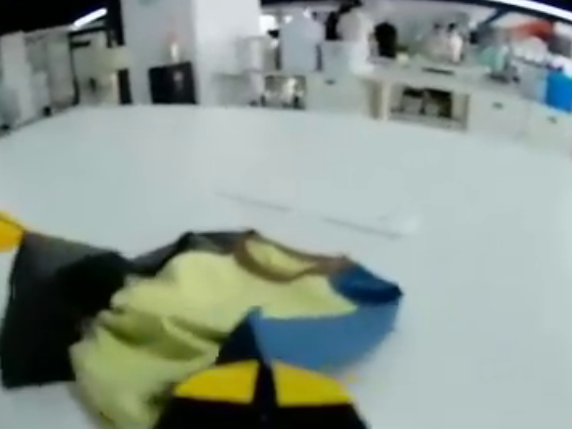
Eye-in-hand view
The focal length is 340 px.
<question>Checking: how far is point (108, 376) from my camera right now? Round it. Tell me briefly.</question>
<answer>Roughly 18 cm from the viewpoint.</answer>
<question>Checking: how far is the white pillar seen at (187, 10) from my camera right now? Round it. Tell me briefly.</question>
<answer>Roughly 239 cm from the viewpoint.</answer>
<question>Checking: how far is point (378, 367) from my camera right now? Round it. Tell me briefly.</question>
<answer>Roughly 25 cm from the viewpoint.</answer>
<question>Checking: how far is the garment seen at (155, 330) from my camera right now? Round it. Tell me briefly.</question>
<answer>Roughly 21 cm from the viewpoint.</answer>
<question>Checking: how far is point (105, 183) from my camera right now? Round it. Tell me briefly.</question>
<answer>Roughly 59 cm from the viewpoint.</answer>
<question>Checking: how far is point (497, 360) from my camera right now? Round it. Tell me briefly.</question>
<answer>Roughly 23 cm from the viewpoint.</answer>
<question>Report the depth value at point (241, 82). Round it. Tell me briefly.</question>
<answer>Roughly 293 cm from the viewpoint.</answer>
<question>the depth at point (333, 61)? Round it. Answer in a sentence.</question>
<answer>That's 224 cm.</answer>
